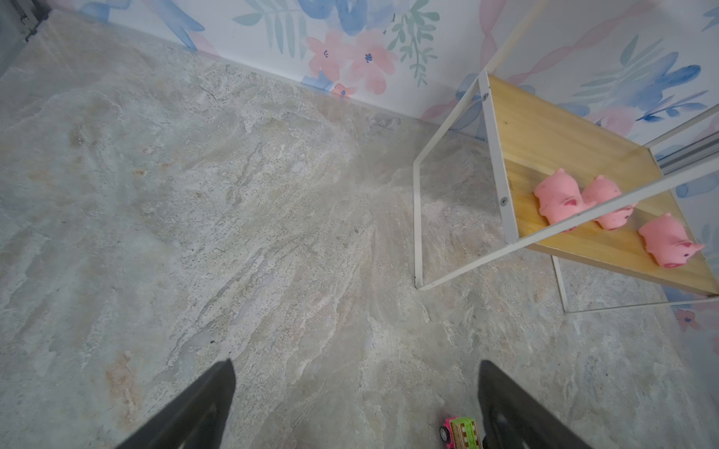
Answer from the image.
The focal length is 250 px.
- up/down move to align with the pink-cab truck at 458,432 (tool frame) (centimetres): down by 21.1
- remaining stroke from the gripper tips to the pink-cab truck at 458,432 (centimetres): 8.5
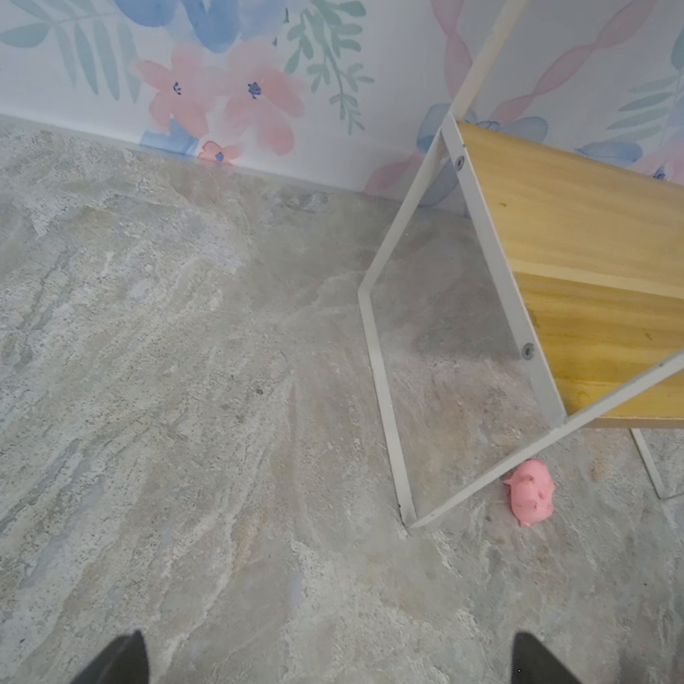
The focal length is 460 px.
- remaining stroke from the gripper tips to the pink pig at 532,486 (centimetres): 22.6
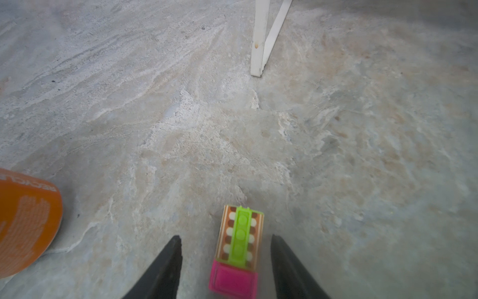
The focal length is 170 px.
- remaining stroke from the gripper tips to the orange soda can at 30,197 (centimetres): 2.6
